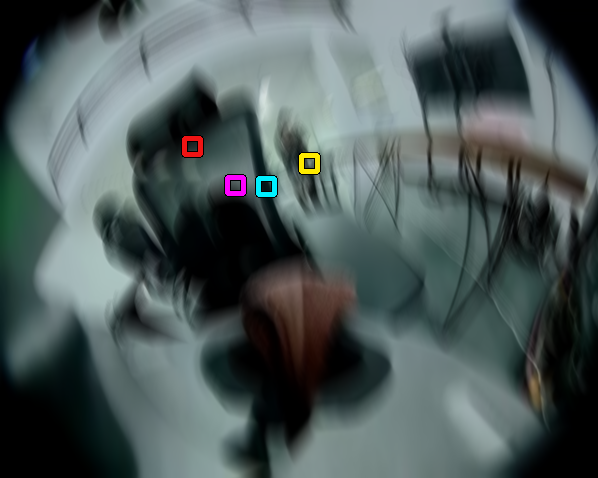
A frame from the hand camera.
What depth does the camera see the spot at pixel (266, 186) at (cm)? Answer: 38.5
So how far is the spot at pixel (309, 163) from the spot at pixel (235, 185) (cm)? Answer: 188.0
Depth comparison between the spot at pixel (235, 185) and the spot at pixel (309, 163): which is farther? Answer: spot at pixel (309, 163)
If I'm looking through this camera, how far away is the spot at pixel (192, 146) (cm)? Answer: 32.1
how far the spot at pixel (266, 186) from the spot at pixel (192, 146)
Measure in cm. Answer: 27.5
